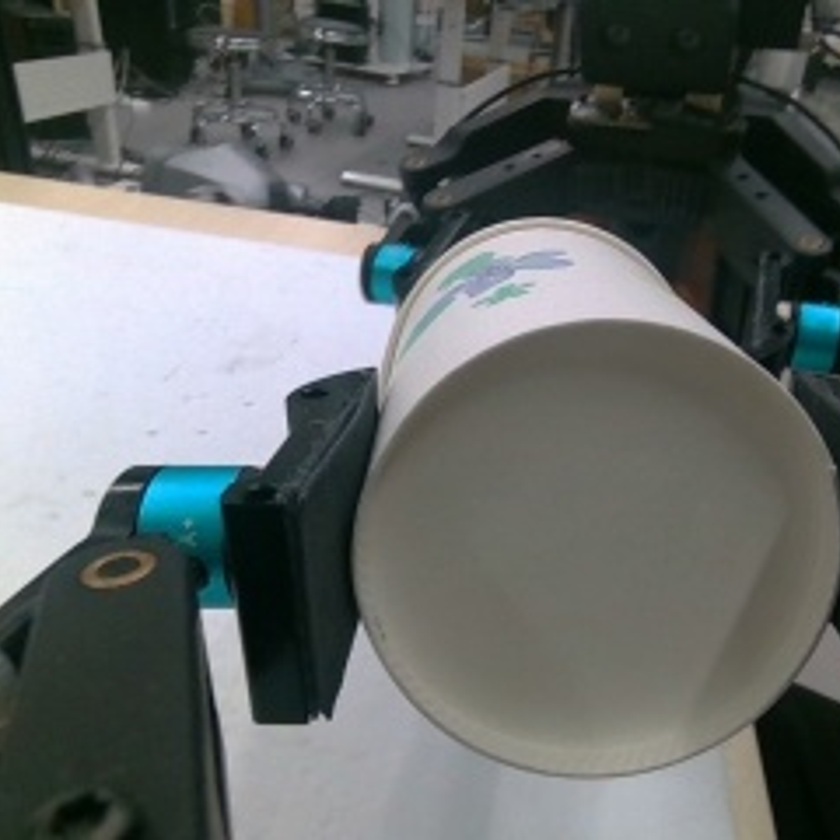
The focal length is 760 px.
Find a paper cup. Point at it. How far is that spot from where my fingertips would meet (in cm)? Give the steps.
Where the fingertips would meet: pixel (579, 469), depth ≈ 11.4 cm
Paper cup: pixel (600, 530), depth ≈ 8.0 cm
Ahead = object depth − fingertip depth = 8.0 − 11.4 = -3.4 cm
Right of the fingertips ≈ -0.1 cm
Down from the fingertips ≈ 0.4 cm
Total distance = √(ahead² + right² + down²) = √((-3.4)² + (-0.1)² + 0.4²) = 3.4 cm
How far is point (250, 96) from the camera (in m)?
3.66
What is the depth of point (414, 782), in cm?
19.9
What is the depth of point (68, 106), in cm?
218.7
